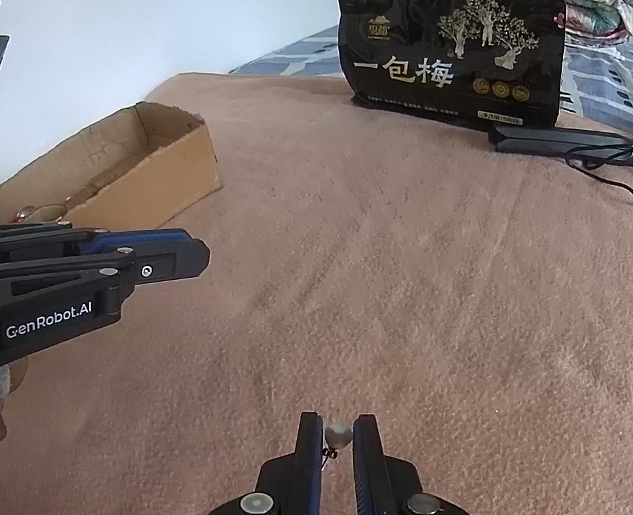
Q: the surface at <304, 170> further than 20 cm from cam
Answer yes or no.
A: Yes
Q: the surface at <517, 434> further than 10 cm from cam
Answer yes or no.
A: Yes
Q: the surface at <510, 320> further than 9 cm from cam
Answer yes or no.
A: Yes
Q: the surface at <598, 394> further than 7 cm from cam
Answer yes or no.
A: Yes
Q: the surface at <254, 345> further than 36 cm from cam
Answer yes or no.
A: No
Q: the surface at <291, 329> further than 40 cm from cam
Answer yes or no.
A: No
